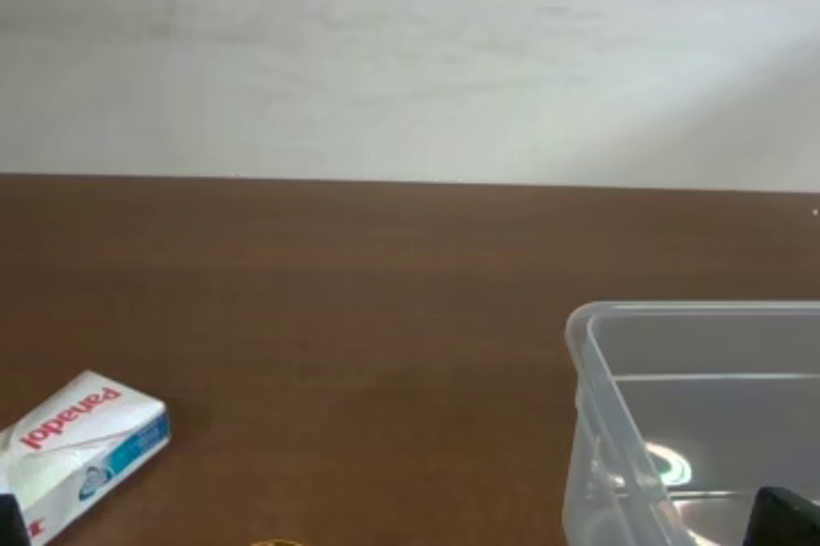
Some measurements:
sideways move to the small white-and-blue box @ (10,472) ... Left by 15 centimeters
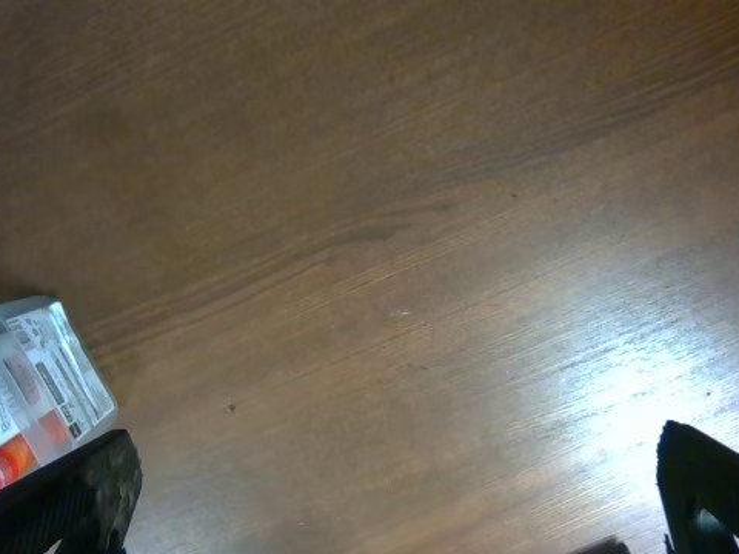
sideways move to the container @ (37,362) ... Left by 23 centimeters
